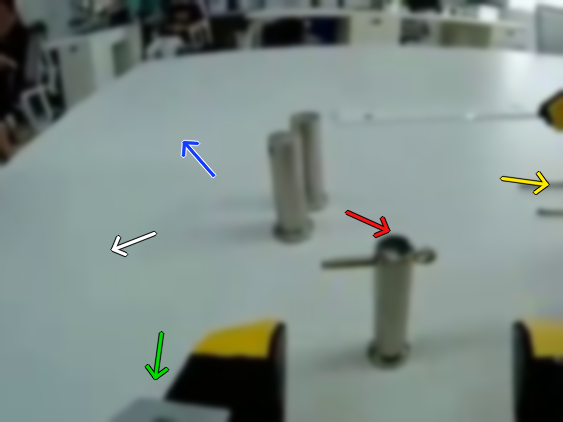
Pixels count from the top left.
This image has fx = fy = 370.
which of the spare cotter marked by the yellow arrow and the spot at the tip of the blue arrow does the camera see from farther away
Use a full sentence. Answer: Between the spare cotter marked by the yellow arrow and the spot at the tip of the blue arrow, the more distant from the lens is the spot at the tip of the blue arrow.
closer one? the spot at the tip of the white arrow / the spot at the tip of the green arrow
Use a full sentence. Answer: Comparing the spot at the tip of the white arrow with the spot at the tip of the green arrow, the nearer to the camera is the spot at the tip of the green arrow.
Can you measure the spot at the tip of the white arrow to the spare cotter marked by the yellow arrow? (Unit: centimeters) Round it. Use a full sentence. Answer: As the crow flies, the spot at the tip of the white arrow to the spare cotter marked by the yellow arrow is 34 cm.
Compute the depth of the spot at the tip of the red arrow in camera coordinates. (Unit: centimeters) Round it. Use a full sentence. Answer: The z-distance from the camera to the spot at the tip of the red arrow is 23 cm.
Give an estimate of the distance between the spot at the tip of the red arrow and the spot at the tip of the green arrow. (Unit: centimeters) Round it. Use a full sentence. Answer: The Euclidean distance from the spot at the tip of the red arrow to the spot at the tip of the green arrow measures 16 cm.
